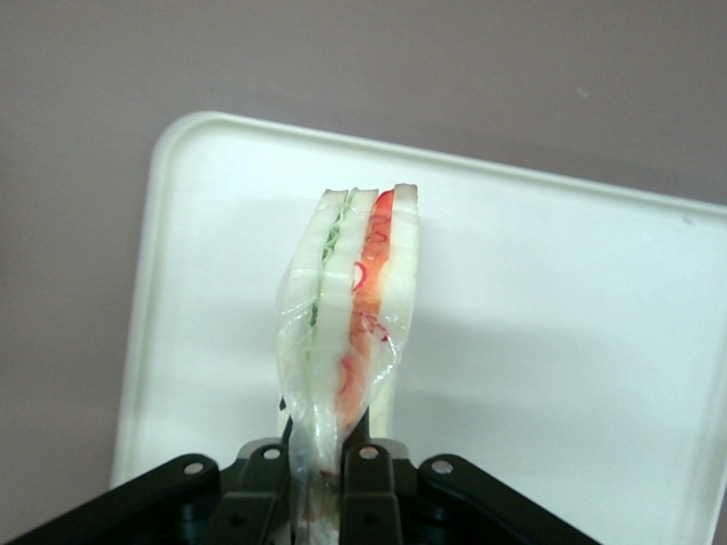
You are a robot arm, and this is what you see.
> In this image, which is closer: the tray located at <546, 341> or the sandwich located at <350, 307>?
sandwich
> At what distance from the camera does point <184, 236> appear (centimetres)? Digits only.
26.0
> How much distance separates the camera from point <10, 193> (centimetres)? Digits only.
25.7
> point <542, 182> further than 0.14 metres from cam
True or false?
true
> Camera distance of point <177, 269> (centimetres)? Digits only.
26.1
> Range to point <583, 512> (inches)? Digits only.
11.4
